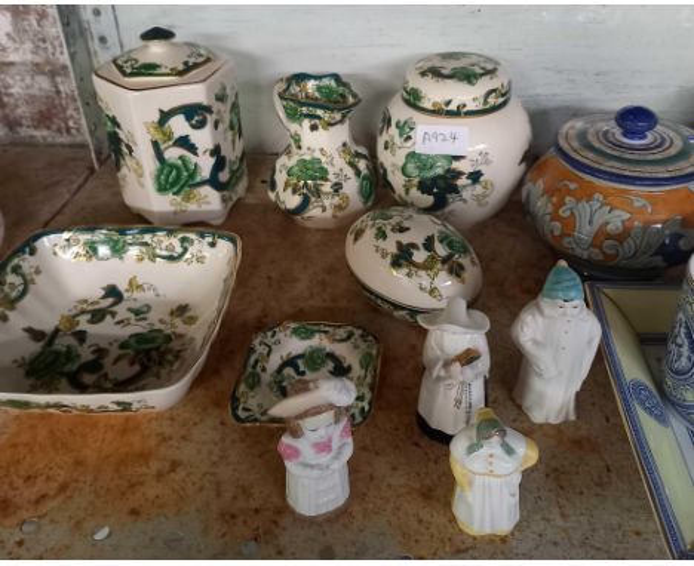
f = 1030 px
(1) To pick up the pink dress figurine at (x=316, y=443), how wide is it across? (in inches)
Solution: approx. 1.7 inches
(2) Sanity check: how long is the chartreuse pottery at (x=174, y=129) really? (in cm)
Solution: approx. 15.4 centimetres
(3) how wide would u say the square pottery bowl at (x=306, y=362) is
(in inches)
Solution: approx. 4.1 inches
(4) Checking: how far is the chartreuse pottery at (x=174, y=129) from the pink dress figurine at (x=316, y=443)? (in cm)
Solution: approx. 31.9 centimetres
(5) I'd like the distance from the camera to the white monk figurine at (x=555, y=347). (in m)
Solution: approx. 0.625 metres
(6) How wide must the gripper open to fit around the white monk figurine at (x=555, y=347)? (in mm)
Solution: approx. 50 millimetres
